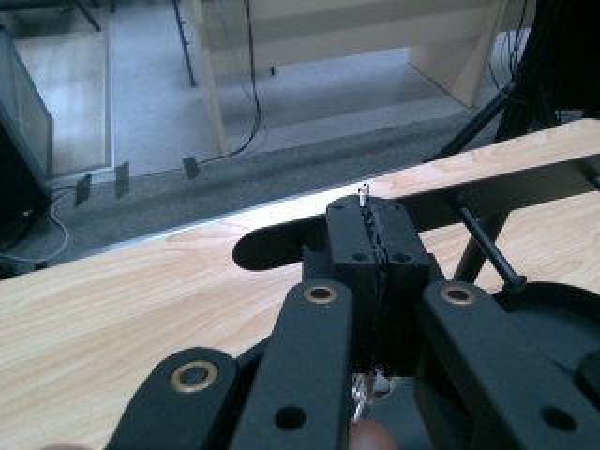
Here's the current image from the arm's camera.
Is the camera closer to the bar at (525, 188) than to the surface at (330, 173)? Yep
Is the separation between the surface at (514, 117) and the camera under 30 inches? Nope
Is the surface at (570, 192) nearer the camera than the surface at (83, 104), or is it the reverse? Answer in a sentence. Checking the surface at (570, 192) against the surface at (83, 104), the one with less depth is the surface at (570, 192).
